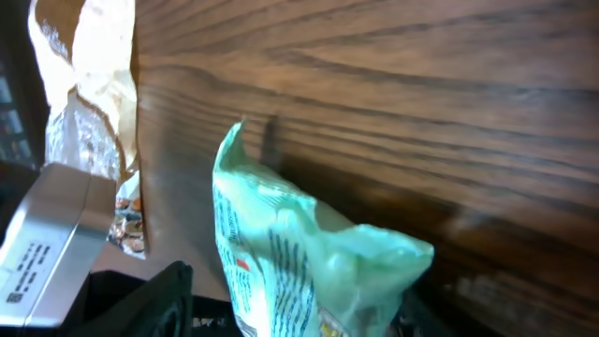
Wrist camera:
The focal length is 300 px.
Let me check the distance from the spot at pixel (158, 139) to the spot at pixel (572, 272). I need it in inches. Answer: Best guess: 8.1 inches.
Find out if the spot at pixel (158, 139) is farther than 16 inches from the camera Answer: No
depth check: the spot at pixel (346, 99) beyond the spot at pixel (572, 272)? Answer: Yes
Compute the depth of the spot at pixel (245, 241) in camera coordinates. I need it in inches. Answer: The camera is 3.8 inches from the spot at pixel (245, 241).
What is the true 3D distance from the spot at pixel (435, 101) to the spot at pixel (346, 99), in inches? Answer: 1.0 inches or so.
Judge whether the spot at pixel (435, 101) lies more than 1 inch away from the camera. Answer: Yes
